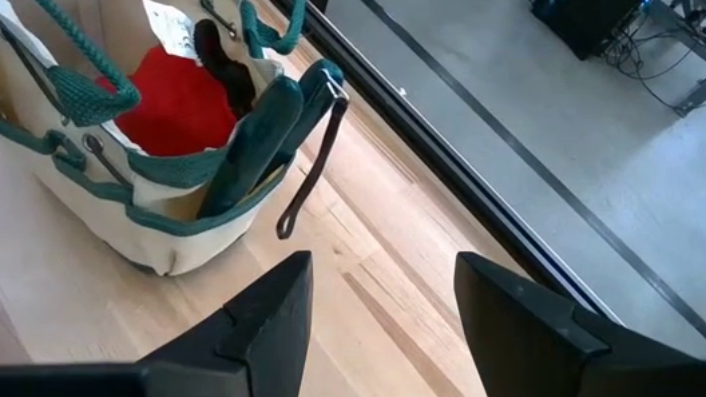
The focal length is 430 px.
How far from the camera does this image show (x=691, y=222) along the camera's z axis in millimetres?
2021

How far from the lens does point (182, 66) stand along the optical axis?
238 millimetres

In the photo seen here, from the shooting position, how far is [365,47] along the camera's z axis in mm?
1915

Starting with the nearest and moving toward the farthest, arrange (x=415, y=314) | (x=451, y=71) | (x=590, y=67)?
(x=415, y=314) → (x=451, y=71) → (x=590, y=67)

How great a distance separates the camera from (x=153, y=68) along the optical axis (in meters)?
0.244

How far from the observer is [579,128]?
212.2cm

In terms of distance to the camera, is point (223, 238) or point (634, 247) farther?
point (634, 247)

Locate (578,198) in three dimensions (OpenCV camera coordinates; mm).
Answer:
(964, -1, 1855)

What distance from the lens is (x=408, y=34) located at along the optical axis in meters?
2.075

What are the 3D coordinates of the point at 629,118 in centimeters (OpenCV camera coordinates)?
(147.8, -43.0, 230.8)

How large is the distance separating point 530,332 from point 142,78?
0.248 metres

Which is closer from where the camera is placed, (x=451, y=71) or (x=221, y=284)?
(x=221, y=284)

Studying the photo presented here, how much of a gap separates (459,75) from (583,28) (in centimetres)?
93.6

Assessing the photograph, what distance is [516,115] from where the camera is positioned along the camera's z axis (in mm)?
2012

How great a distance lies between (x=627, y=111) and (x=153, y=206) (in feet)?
8.865

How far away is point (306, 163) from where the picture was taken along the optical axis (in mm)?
363

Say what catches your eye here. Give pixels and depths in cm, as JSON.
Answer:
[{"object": "red spray bottle", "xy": [169, 104], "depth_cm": 24.1}, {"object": "bag", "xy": [182, 219], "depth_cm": 20.1}]

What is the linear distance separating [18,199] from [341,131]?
246mm
